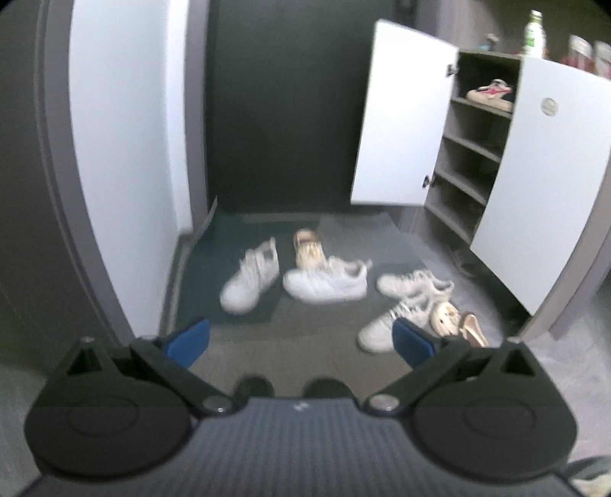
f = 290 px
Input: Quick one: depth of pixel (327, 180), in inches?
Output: The depth is 51.6 in.
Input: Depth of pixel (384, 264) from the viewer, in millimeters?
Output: 1147 mm or so.
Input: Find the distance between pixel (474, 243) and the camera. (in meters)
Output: The camera is 0.966 m from pixel (474, 243).
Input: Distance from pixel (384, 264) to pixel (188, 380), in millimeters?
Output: I get 1138 mm.
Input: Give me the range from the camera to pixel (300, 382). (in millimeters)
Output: 683 mm, roughly.
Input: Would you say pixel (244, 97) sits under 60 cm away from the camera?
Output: no
